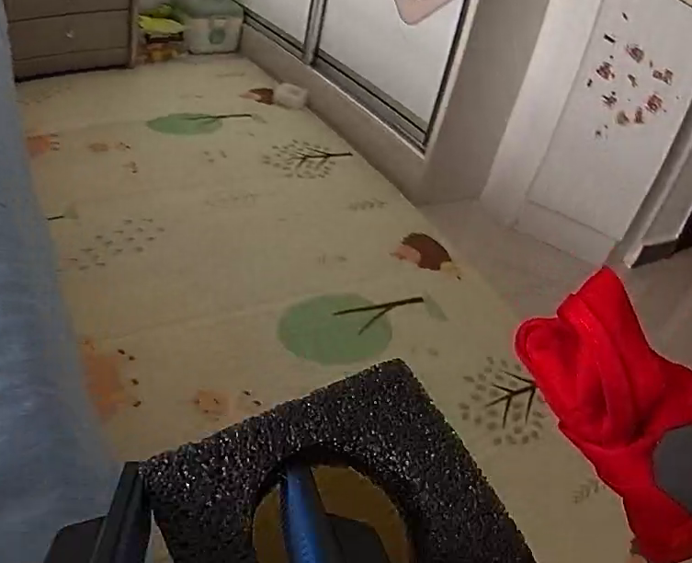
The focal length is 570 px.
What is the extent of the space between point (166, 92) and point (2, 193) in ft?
4.52

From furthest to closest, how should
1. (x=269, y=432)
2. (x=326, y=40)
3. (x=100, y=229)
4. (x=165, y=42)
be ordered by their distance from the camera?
(x=165, y=42), (x=326, y=40), (x=100, y=229), (x=269, y=432)

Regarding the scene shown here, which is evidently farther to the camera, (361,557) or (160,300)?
(160,300)

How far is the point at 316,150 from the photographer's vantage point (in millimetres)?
1435

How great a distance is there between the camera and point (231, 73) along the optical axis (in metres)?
1.72

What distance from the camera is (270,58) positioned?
174.1cm

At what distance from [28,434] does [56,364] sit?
51 mm

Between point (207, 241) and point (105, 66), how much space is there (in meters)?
0.91

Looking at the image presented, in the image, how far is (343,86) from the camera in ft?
4.98

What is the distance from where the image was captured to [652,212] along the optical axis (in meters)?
1.34

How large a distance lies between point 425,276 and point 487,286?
15.1 centimetres

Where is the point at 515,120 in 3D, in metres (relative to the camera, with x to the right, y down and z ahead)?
(0.431, -0.396, 1.327)

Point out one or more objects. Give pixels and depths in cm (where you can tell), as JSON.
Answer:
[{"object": "red cloth", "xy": [618, 387]}, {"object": "grey nightstand", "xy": [70, 9], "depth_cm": 137.8}, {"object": "patterned play mat", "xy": [258, 237], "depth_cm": 110.4}, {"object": "black foam block", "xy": [397, 441], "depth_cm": 12.3}]

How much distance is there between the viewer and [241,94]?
1.60 meters

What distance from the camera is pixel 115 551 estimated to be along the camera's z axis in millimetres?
79

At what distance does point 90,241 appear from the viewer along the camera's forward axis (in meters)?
0.98

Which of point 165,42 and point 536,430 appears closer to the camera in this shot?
point 536,430

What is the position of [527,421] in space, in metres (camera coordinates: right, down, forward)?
(0.324, 0.232, 0.933)
